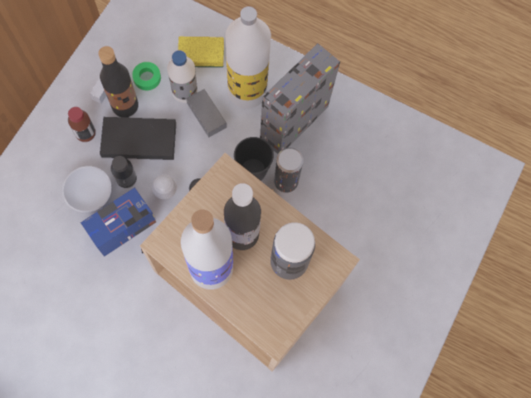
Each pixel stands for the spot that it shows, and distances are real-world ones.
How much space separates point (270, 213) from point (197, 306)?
287 millimetres

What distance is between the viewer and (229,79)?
1.500 m

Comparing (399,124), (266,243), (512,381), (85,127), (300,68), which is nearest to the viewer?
(266,243)

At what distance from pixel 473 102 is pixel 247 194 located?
1644 mm

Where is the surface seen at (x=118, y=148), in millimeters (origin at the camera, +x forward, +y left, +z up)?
(1520, 313, 107)

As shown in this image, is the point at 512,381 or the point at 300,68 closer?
the point at 300,68

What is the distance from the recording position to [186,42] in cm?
160.3

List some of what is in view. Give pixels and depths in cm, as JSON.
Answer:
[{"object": "ball", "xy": [164, 186], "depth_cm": 147.0}, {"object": "jar", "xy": [292, 250], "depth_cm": 111.2}]

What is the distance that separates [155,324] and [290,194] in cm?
39.1

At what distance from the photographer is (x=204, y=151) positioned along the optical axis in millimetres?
1551

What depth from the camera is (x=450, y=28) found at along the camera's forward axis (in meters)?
2.560

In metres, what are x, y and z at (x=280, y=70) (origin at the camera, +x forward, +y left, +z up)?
(1.617, -0.035, 0.292)

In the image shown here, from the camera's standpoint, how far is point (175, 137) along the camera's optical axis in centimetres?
155.7

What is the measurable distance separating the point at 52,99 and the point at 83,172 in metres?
0.196

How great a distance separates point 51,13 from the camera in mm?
1783

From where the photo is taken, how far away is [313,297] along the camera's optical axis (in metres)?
1.235

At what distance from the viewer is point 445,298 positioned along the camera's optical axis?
146.9 cm

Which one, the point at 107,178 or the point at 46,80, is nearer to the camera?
the point at 107,178
